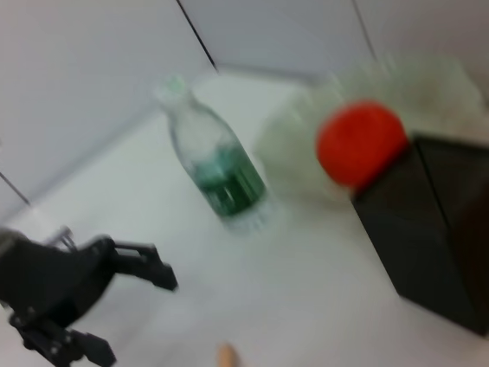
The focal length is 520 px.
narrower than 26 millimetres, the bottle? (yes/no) no
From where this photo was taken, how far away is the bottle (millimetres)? 478 millimetres
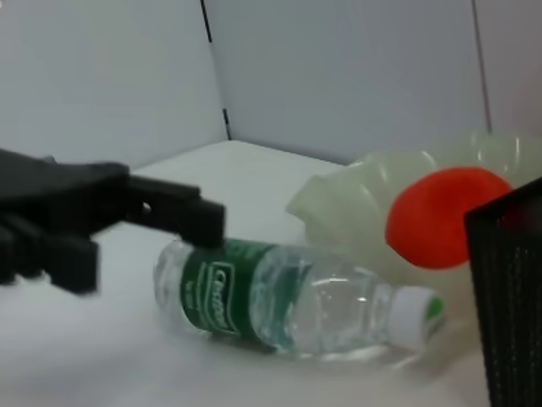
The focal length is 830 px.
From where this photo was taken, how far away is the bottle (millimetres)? 459 millimetres
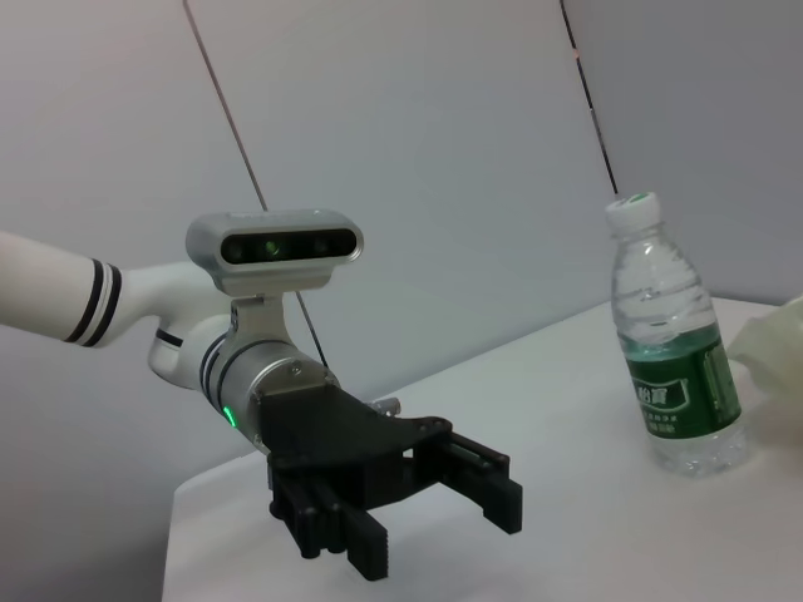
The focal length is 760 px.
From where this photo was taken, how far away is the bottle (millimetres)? 458 millimetres
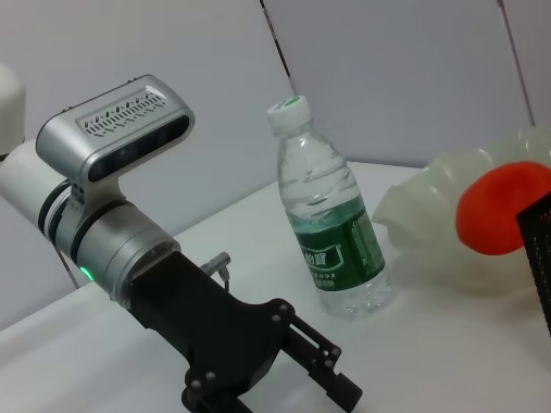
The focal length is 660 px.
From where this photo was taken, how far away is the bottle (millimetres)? 490 millimetres
